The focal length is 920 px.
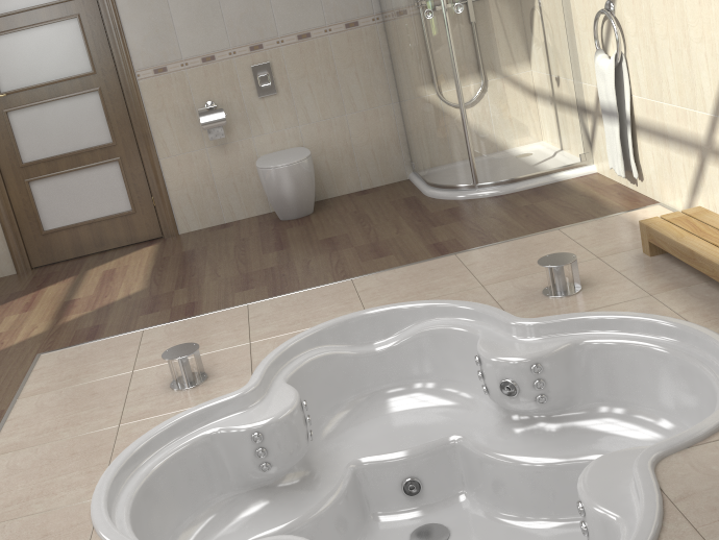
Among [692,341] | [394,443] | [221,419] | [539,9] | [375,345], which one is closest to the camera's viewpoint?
[692,341]

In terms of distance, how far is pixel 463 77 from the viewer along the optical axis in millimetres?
5026

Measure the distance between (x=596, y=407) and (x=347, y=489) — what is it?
95 centimetres

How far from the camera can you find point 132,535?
271 centimetres

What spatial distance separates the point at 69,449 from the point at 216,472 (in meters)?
0.52

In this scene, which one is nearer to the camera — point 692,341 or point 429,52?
point 692,341

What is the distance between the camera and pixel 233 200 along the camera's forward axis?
587cm

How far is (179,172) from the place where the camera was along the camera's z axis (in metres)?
5.77

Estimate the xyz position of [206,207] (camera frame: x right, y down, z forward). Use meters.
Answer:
(-0.98, -0.40, 5.86)

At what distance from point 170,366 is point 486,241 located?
1.68 metres

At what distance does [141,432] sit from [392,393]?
3.64ft

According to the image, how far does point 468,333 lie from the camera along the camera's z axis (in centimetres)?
365

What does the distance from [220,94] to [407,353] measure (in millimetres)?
2562

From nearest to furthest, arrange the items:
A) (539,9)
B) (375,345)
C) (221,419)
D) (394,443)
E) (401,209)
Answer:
(221,419)
(394,443)
(375,345)
(539,9)
(401,209)

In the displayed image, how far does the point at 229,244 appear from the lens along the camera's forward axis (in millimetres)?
5393

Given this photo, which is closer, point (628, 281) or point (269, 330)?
point (628, 281)

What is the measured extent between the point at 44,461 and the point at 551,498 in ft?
5.84

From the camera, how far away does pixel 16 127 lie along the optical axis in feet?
18.3

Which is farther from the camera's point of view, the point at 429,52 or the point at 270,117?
the point at 270,117

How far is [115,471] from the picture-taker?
9.71 ft

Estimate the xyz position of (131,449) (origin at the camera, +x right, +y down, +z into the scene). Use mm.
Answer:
(-762, 602, 3075)

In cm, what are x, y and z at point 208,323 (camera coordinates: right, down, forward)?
(-68, 24, 416)

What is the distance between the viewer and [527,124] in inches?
201
